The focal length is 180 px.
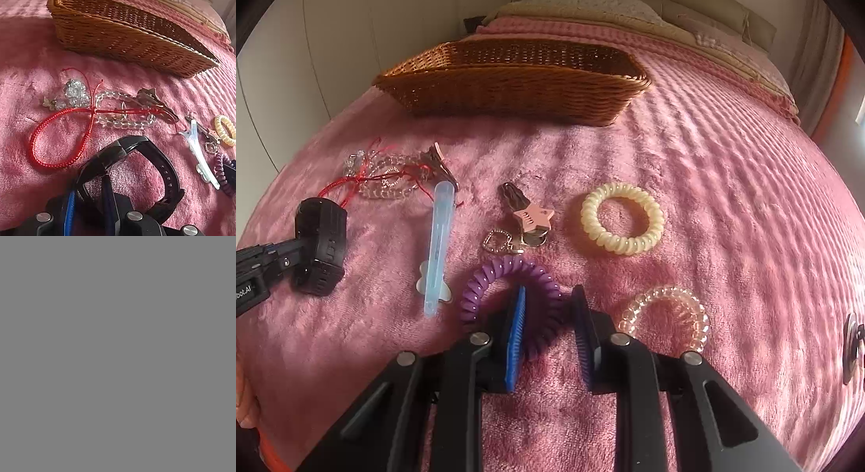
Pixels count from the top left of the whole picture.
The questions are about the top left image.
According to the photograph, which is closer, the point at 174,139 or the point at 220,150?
the point at 174,139

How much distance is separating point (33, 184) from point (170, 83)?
0.784ft

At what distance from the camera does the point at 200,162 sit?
172 millimetres

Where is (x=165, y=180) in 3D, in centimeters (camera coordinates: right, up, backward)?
(3.6, -4.4, -12.4)

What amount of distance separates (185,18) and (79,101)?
4.304ft

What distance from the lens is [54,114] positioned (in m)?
0.143

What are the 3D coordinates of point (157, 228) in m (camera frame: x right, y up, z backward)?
(0.018, -0.045, -0.065)

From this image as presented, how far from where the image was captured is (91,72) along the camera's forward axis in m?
0.209

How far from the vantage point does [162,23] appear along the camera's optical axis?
373 millimetres

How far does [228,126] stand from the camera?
26.4 cm

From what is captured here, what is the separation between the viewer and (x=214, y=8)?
5.952 ft

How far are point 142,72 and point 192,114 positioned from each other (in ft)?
0.303

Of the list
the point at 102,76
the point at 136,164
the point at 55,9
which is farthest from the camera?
the point at 102,76

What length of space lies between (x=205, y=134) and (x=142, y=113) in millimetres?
95

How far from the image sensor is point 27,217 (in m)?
0.087

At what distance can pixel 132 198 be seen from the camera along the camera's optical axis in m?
0.125

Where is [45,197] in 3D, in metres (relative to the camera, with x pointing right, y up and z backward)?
(-0.045, -0.051, -0.101)

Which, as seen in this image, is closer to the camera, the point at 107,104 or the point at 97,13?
the point at 107,104

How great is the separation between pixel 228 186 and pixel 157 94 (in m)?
0.144

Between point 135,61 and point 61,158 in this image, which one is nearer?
point 61,158

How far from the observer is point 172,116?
0.668 feet

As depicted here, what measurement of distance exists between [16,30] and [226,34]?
1.746 m

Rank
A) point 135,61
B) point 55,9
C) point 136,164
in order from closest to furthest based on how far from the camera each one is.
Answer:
point 136,164 < point 55,9 < point 135,61
